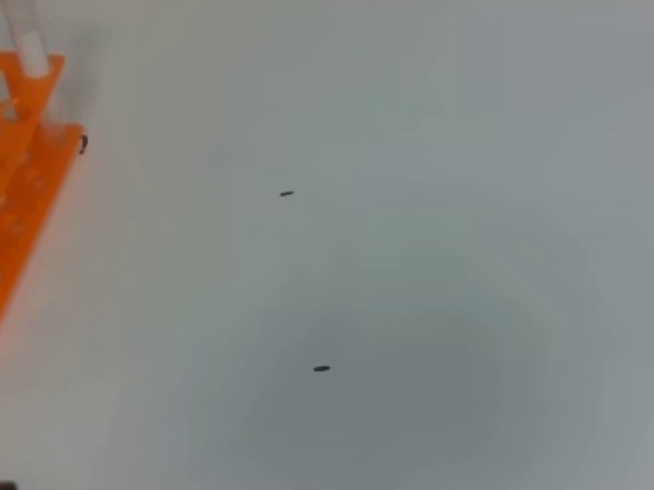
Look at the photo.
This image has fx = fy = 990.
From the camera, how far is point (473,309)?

0.500 m.

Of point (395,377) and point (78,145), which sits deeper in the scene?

Point (78,145).

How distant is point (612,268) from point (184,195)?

0.239 m.

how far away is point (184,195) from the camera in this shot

0.563 m.

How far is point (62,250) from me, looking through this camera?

0.534 m.

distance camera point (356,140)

0.594 m.

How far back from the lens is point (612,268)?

0.518 m.

